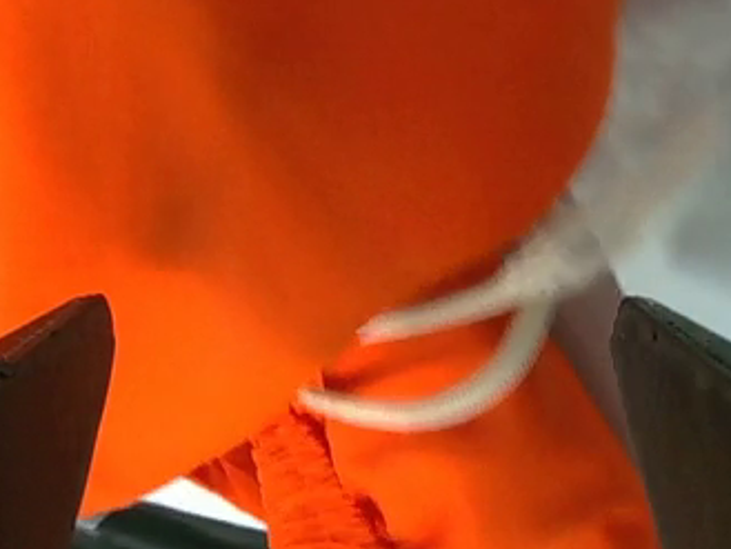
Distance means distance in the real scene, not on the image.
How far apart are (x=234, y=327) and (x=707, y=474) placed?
3.41 inches

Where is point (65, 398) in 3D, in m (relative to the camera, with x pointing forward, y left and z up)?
(0.128, 0.043, -0.018)

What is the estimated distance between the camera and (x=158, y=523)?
51.7cm

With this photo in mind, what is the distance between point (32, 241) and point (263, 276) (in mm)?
44

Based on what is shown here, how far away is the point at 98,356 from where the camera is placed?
0.14 metres

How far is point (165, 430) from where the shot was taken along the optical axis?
17.9cm

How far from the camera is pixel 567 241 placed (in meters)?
0.16

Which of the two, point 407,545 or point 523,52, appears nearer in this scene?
point 523,52

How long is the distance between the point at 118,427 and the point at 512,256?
0.09 m

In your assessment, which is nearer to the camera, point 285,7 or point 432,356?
point 285,7

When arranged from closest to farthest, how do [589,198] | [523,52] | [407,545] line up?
[523,52]
[589,198]
[407,545]

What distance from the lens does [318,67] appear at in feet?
0.45

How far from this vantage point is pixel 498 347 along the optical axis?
16.4 centimetres

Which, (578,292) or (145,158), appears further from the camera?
(578,292)

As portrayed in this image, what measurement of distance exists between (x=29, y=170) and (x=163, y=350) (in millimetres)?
42

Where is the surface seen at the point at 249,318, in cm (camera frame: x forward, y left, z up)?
(16.1, 2.1, -0.8)

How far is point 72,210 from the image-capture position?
157 millimetres

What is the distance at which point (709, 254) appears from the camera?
0.493ft

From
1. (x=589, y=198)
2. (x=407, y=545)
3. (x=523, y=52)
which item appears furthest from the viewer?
(x=407, y=545)

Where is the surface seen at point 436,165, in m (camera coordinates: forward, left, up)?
(0.143, -0.012, 0.018)

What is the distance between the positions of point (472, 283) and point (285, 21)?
0.06 meters

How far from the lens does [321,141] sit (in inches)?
5.65

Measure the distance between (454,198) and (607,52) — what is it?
0.03 m
